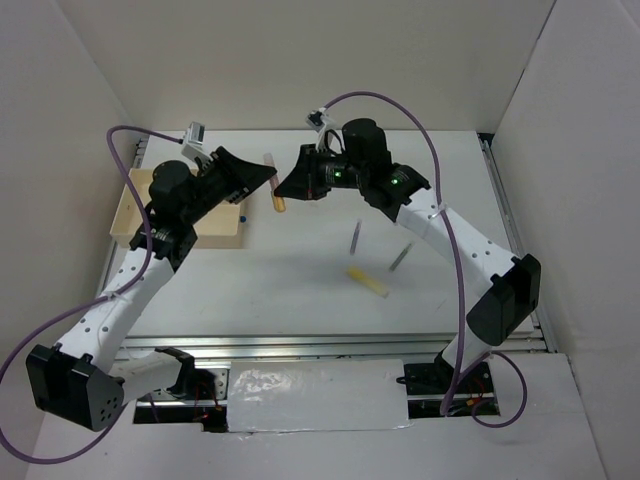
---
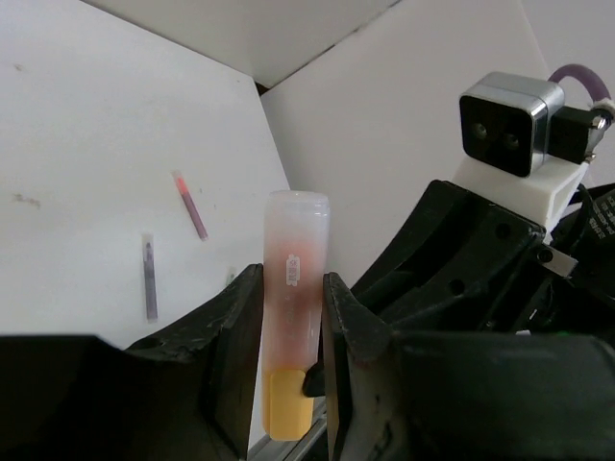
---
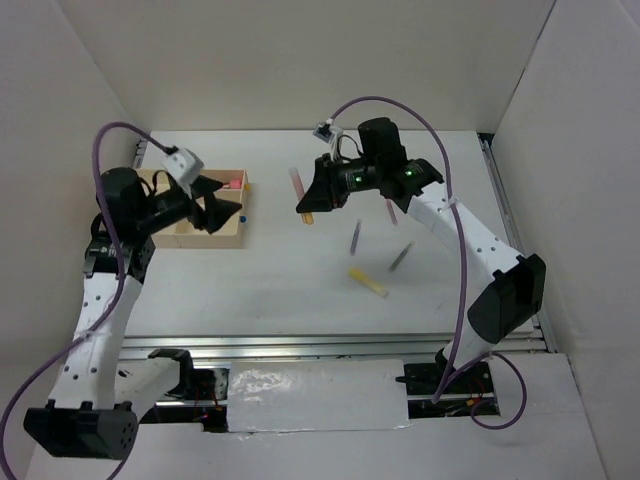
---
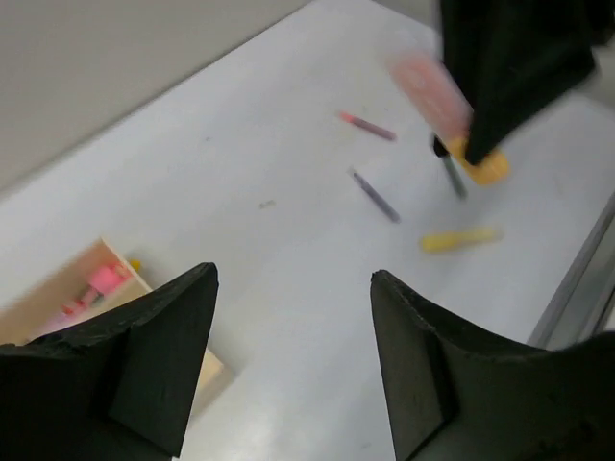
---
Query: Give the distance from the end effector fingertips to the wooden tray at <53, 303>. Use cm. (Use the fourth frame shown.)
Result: Approx. 41.9 cm.
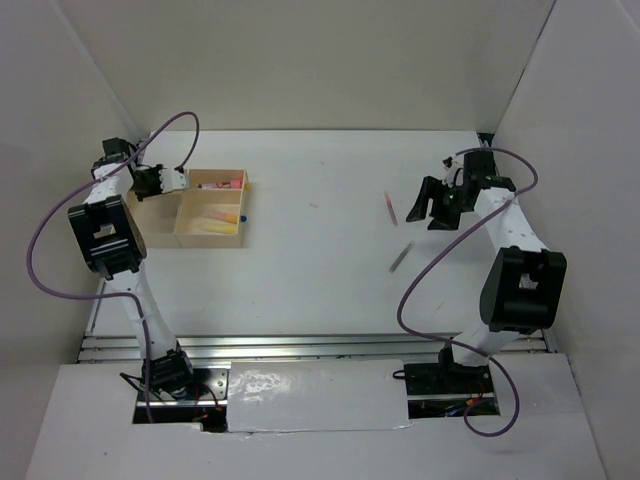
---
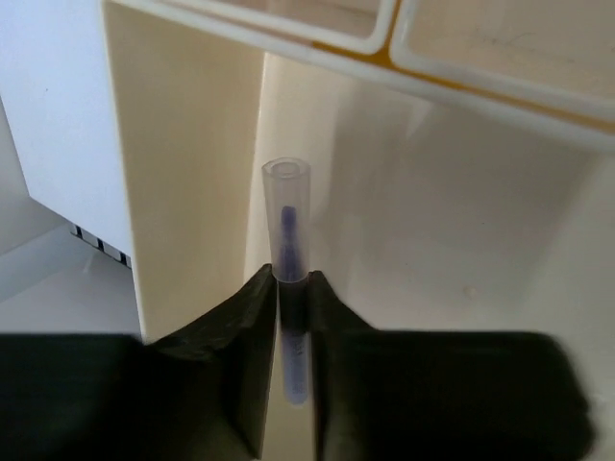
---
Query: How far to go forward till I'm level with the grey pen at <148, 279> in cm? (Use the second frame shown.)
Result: Approx. 18.1 cm.
